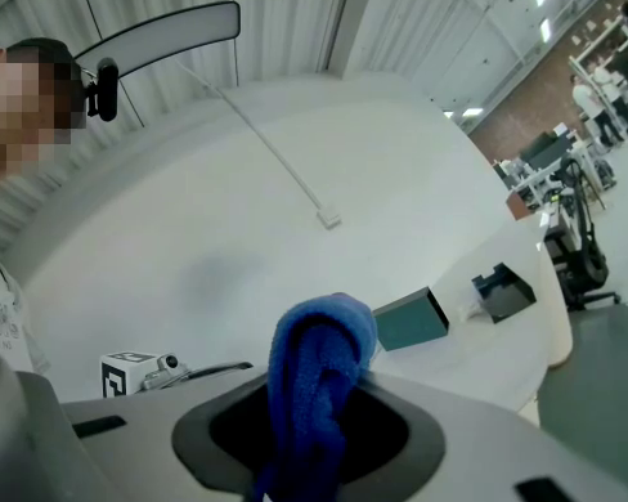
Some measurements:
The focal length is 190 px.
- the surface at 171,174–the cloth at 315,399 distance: 115.6 centimetres
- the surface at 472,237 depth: 109.0 centimetres
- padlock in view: NO
